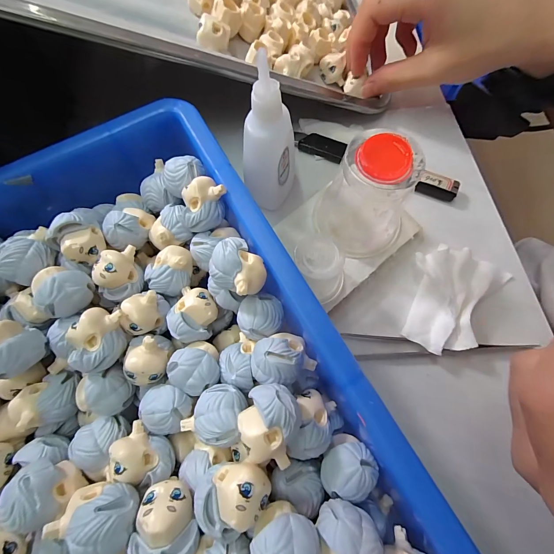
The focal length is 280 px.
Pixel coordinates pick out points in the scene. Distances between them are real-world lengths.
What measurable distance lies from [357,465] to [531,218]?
1.015 meters

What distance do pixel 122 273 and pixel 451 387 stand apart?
0.659ft

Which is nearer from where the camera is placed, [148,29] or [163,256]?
[163,256]

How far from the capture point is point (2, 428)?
0.442ft

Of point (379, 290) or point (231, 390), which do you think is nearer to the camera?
point (231, 390)

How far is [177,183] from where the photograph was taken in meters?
0.155

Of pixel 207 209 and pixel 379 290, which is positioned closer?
pixel 207 209

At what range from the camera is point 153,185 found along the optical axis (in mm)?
167

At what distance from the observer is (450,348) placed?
17.0cm

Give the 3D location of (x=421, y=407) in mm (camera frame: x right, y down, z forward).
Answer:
(87, 78, 170)

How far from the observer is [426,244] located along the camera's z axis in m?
0.203

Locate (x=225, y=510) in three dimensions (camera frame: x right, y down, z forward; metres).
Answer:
(-0.018, 0.083, 0.101)

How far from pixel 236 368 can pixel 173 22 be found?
9.10 inches

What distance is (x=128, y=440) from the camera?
122 millimetres

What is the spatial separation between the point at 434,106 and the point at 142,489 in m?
0.332

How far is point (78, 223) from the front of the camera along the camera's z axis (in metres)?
0.144

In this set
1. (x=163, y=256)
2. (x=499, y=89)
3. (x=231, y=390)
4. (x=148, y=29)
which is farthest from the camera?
(x=499, y=89)

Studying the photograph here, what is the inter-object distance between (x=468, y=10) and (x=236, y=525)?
283mm

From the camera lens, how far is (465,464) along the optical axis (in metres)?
0.159

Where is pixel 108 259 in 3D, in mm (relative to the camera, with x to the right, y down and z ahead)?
(-85, -9, 144)

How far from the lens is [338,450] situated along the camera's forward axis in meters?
0.120

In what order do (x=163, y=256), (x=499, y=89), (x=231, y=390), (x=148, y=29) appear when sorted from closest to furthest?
(x=231, y=390) → (x=163, y=256) → (x=148, y=29) → (x=499, y=89)

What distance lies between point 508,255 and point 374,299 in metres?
0.102
